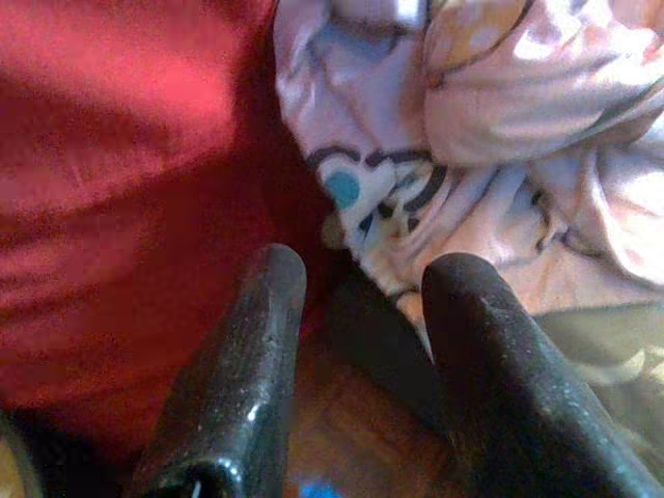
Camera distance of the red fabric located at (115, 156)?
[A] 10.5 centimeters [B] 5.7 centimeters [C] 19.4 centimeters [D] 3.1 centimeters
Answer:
[C]
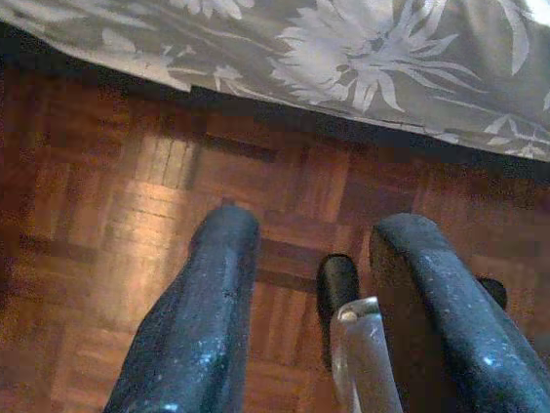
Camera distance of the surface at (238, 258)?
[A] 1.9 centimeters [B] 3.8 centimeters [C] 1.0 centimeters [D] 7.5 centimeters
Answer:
[D]
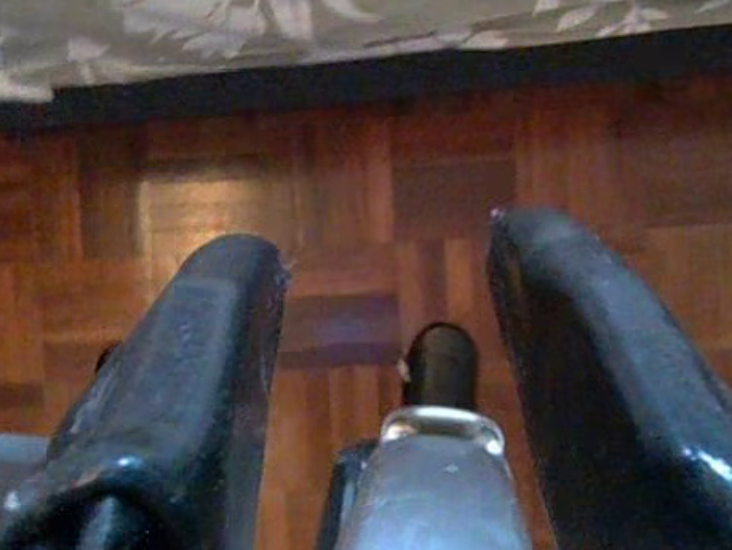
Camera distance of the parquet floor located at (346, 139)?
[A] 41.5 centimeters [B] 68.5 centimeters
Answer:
[B]
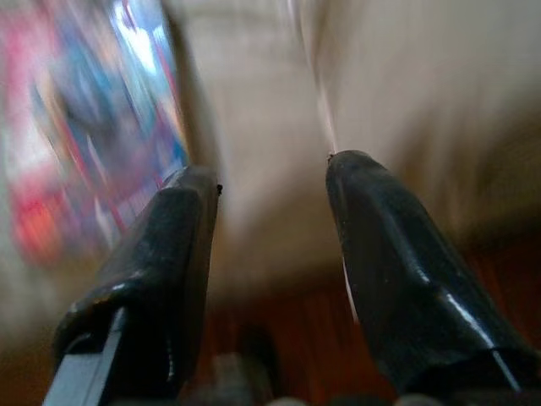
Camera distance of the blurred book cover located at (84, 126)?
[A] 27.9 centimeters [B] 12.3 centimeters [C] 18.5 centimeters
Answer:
[A]
